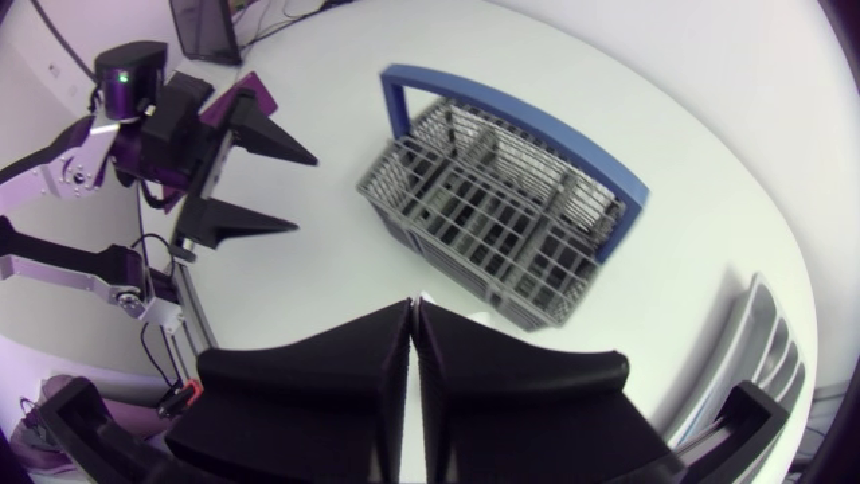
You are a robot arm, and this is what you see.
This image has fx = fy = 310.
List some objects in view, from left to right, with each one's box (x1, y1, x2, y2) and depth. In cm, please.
1. black computer monitor: [171, 0, 242, 65], 63.3 cm
2. gray cutlery basket: [357, 97, 630, 331], 25.8 cm

